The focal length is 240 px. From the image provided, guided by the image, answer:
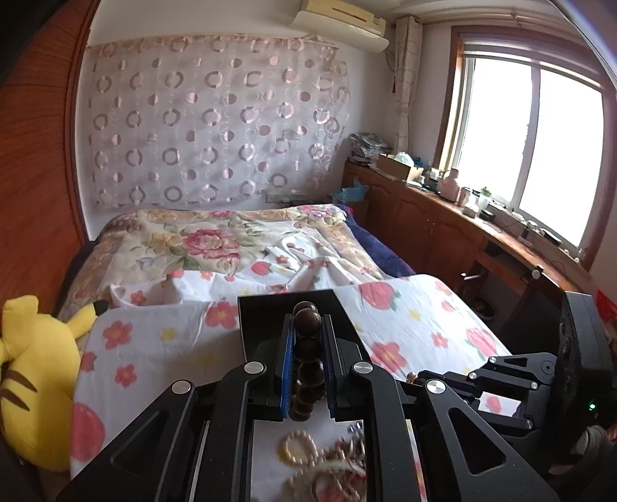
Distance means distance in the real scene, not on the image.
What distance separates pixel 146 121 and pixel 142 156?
29.0cm

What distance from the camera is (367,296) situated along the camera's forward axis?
1.333 ft

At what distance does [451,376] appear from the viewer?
15.4 centimetres

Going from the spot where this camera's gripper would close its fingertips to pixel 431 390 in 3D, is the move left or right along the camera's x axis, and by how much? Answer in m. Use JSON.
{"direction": "right", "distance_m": 0.041}

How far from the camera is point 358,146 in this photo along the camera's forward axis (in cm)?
197.8

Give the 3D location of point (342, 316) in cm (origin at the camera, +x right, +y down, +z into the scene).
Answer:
(4.2, 6.5, 28.4)

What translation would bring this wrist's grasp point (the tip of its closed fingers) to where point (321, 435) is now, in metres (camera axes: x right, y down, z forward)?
(0.015, 0.144, 0.068)

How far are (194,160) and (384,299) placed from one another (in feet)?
5.958

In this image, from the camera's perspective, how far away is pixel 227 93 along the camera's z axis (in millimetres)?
1406

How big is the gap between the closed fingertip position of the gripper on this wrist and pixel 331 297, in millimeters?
183

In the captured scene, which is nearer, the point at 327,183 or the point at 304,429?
the point at 304,429

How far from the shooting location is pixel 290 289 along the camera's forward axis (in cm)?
69.8

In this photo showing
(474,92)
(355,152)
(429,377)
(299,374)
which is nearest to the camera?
(299,374)

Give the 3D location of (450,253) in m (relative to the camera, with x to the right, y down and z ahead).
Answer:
(0.882, -0.059, 1.285)

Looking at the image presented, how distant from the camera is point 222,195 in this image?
187.6cm

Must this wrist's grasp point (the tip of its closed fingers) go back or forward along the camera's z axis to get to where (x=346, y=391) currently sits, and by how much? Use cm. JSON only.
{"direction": "back", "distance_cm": 6.0}

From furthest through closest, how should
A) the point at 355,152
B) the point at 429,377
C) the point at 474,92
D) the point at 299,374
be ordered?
the point at 355,152 > the point at 474,92 > the point at 429,377 > the point at 299,374

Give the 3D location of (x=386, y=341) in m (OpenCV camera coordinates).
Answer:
(0.115, 0.115, 0.323)

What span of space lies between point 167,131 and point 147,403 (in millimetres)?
1891

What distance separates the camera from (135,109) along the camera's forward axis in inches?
45.13

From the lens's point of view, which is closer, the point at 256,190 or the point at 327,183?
the point at 256,190

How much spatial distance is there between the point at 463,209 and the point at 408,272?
71.1 centimetres

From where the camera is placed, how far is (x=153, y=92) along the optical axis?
114.3cm

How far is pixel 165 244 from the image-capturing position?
90.1 centimetres

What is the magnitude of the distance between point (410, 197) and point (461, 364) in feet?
4.822

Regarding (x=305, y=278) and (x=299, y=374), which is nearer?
(x=299, y=374)

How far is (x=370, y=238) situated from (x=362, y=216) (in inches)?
30.22
